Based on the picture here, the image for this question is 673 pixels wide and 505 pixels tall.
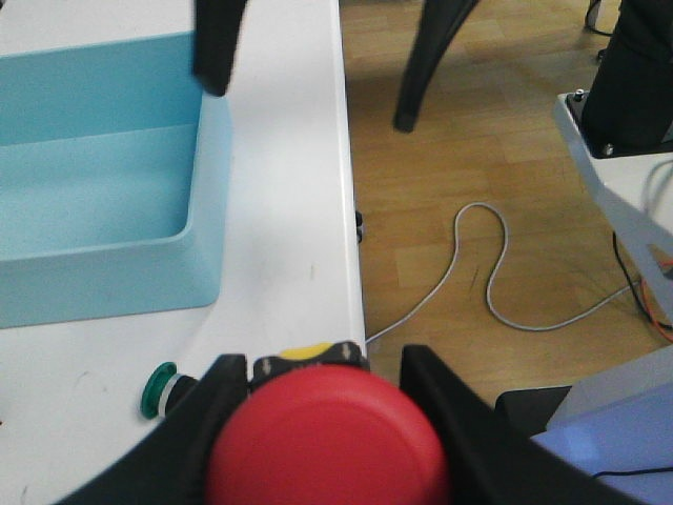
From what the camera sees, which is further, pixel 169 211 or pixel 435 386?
pixel 169 211

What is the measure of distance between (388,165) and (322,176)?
1009 millimetres

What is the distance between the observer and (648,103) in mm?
401

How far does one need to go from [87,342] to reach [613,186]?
0.428m

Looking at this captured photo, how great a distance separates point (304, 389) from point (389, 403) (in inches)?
0.51

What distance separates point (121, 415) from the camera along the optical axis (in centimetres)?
36.4

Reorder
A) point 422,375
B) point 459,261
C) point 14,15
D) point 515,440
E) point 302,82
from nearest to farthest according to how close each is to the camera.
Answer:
1. point 515,440
2. point 422,375
3. point 302,82
4. point 14,15
5. point 459,261

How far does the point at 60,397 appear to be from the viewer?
0.374 meters

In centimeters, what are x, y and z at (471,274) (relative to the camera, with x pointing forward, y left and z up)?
(123.9, -32.3, -10.7)

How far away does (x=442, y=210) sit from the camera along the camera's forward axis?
1.368m

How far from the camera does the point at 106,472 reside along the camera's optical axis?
65 mm

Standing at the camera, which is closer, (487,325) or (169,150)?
(169,150)

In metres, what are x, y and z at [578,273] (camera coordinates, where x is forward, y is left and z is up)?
(1.232, -0.574, -0.103)

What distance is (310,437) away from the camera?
74mm

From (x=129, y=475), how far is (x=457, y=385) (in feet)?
0.172

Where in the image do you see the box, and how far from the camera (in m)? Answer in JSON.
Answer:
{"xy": [105, 263], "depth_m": 0.341}

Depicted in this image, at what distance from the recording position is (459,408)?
0.264 ft

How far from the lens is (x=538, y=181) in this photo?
141.1cm
